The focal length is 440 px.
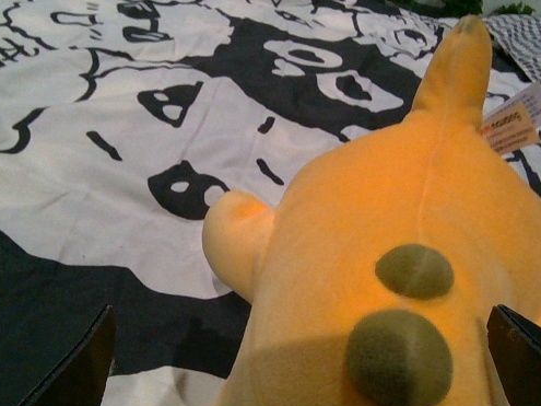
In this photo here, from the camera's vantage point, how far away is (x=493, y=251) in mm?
138

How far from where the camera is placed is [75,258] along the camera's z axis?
25.5 cm

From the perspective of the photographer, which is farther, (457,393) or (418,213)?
(418,213)

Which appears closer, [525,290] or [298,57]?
[525,290]

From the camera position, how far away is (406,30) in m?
0.926

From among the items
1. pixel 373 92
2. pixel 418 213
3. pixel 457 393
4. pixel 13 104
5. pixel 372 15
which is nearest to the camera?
pixel 457 393

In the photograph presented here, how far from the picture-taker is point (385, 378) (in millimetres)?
91

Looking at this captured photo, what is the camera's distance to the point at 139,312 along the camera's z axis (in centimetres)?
23.5

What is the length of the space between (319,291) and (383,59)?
0.669 metres

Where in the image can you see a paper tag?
[516, 120]

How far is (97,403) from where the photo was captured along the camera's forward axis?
90mm

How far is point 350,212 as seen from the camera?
14.4 centimetres

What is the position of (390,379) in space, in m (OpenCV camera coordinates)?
(0.025, 0.037, 0.091)

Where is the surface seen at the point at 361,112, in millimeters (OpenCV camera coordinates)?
(105, -105, 511)

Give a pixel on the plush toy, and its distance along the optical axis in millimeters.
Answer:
(404,286), 105 millimeters

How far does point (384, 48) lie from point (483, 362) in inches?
29.87

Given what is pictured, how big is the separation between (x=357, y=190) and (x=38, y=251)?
7.78 inches

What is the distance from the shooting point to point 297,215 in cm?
17.3

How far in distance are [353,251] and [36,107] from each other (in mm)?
361
